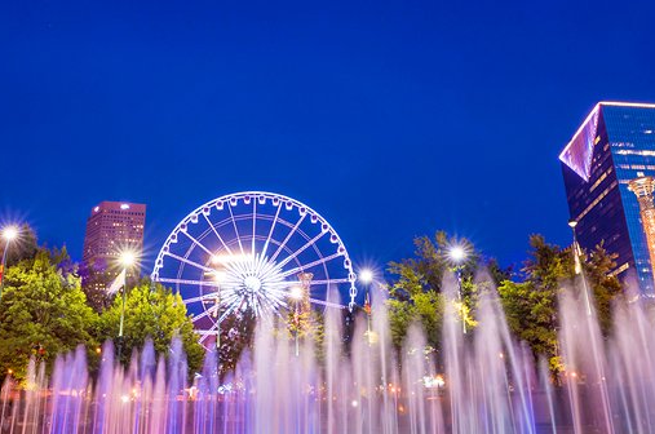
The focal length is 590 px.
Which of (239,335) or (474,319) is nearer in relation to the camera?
(474,319)

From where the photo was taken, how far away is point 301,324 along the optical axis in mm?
43972

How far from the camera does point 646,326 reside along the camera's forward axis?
33843 millimetres

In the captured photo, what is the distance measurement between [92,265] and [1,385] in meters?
23.1

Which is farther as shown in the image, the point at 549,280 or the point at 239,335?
the point at 239,335

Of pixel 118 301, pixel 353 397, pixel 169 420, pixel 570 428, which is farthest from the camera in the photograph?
pixel 353 397

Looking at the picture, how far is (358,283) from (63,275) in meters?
23.2

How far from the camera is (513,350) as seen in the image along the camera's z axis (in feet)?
118

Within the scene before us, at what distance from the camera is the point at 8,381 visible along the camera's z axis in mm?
35561

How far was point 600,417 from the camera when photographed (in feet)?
103

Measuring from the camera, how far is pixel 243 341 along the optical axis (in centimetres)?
4534

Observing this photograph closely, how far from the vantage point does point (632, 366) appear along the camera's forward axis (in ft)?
117

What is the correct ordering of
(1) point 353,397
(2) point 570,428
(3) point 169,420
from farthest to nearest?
(1) point 353,397 → (3) point 169,420 → (2) point 570,428

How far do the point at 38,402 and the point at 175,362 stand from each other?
9.84 metres

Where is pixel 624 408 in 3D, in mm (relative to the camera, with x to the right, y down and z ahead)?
(16005, 10438, 33848)

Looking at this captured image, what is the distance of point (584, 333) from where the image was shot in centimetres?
3393

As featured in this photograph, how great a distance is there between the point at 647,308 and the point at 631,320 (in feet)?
22.1

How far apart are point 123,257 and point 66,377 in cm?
853

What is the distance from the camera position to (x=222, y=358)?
1789 inches

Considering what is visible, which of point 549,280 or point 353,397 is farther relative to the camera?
point 353,397

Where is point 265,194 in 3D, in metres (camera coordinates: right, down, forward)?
(-5.02, -1.77, 47.25)

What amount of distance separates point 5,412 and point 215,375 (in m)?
16.0

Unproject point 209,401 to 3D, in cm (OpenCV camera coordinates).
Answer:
(-916, 1432, 4545)
